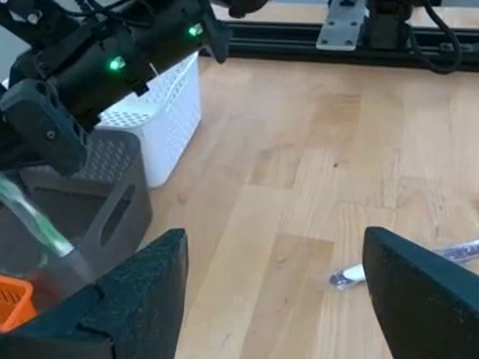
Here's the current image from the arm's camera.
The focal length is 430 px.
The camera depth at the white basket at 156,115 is 372 mm.
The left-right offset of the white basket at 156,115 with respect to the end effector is 77 mm to the left.
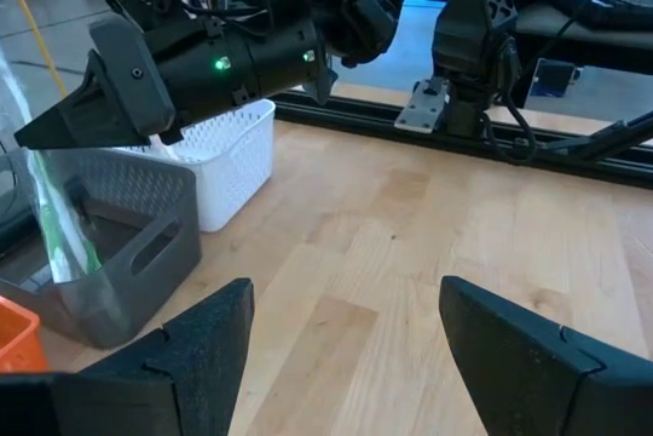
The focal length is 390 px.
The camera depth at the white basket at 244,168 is 391 mm.
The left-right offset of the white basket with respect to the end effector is 74 mm to the left.
